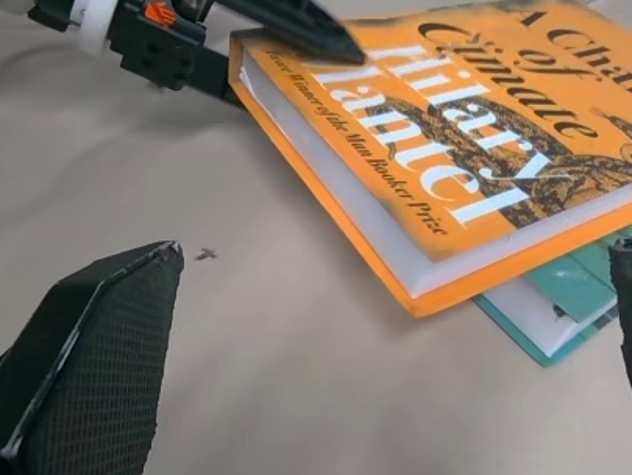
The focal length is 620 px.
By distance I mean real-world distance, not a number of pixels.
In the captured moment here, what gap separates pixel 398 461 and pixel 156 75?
0.194 metres

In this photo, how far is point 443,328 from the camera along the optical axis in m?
0.260

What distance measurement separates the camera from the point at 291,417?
223 mm

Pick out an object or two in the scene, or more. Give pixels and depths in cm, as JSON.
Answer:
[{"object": "teal book", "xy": [582, 288], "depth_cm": 24.8}]

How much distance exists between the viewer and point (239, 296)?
10.09 inches

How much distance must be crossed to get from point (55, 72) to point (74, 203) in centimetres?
10.7

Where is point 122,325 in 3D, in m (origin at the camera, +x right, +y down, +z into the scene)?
(-0.025, 0.011, 0.081)

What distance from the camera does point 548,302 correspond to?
0.801 feet

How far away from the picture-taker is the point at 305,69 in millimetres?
276

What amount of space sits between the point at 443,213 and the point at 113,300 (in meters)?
0.164

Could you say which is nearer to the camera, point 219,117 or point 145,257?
point 145,257

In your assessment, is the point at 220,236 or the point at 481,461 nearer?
the point at 481,461

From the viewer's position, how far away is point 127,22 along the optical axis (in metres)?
0.261

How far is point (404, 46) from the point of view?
0.302 meters

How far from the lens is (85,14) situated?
10.24 inches

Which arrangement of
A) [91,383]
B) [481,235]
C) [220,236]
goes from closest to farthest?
[91,383]
[481,235]
[220,236]

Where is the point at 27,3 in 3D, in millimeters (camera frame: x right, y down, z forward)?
(-127, -102, 265)

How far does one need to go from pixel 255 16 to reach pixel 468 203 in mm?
127
